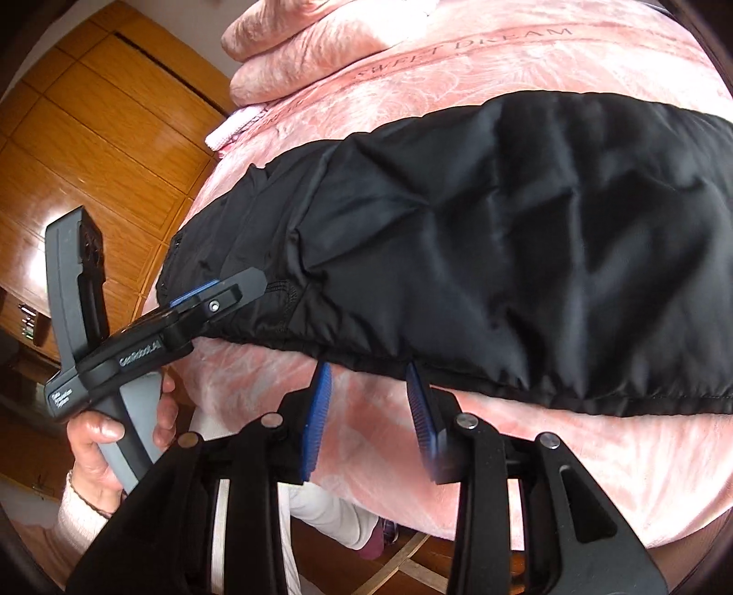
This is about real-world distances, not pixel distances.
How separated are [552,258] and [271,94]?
0.92 m

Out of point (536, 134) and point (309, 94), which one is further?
point (309, 94)

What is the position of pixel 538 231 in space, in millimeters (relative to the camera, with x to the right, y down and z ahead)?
(79, -32, 112)

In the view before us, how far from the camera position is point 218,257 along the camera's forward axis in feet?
1.01

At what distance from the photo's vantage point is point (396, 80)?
327 millimetres

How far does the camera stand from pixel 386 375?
150 mm

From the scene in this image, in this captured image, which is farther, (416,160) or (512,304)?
(416,160)

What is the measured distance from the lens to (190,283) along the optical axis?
1.089ft

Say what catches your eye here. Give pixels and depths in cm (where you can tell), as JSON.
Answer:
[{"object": "pants", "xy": [504, 238], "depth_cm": 12.2}, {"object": "wooden wardrobe", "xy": [106, 151]}]

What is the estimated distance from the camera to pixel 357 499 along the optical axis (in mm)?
134

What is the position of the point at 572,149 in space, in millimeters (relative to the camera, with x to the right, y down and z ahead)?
(115, -85, 110)

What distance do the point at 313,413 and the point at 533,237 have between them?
11.9 cm

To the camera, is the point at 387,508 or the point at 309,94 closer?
the point at 387,508

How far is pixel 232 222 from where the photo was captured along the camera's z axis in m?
0.32

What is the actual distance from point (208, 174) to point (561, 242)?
230.4cm

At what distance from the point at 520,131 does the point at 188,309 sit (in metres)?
0.21

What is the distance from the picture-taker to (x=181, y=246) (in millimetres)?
420

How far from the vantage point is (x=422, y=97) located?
0.878ft
